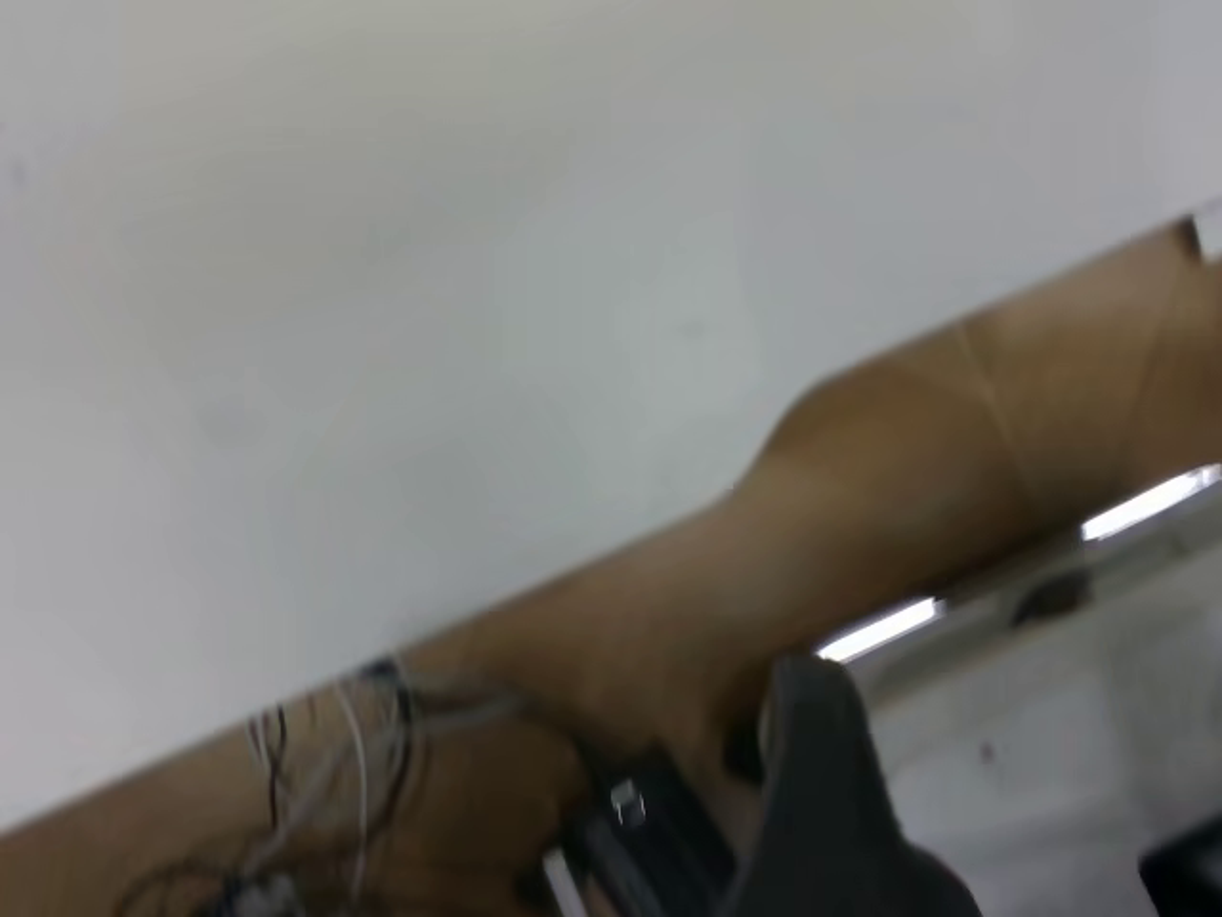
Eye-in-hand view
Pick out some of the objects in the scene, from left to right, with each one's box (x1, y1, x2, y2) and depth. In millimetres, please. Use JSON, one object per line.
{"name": "black cable", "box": [113, 858, 235, 917], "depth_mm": 1298}
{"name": "black cable", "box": [267, 707, 288, 831], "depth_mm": 1310}
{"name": "white cable", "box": [391, 655, 512, 695], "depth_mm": 1338}
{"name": "white cable", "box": [412, 695, 525, 737], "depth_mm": 1340}
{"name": "black cable", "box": [525, 705, 613, 793], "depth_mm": 1343}

